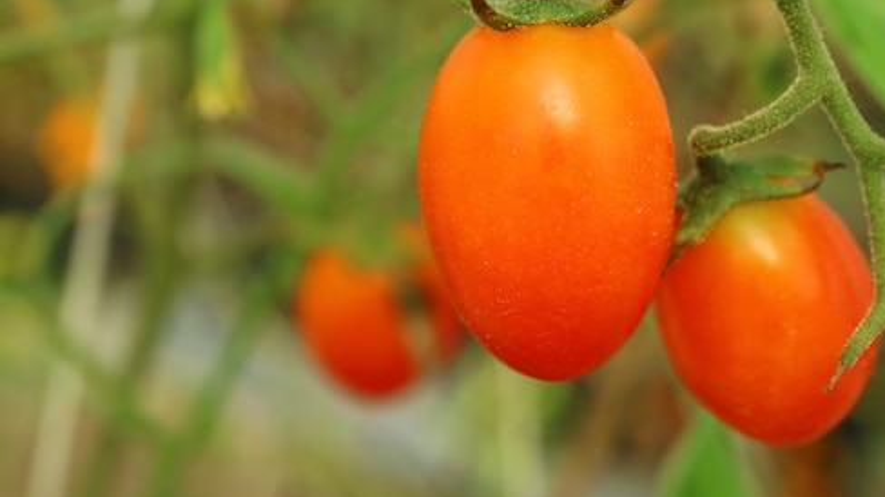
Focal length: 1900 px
Do you know how wide the small red tomato at column 548, row 191 is? Answer: 1.0 inches
Report the longest visible dimension of the small red tomato at column 548, row 191. Answer: 1.4 inches
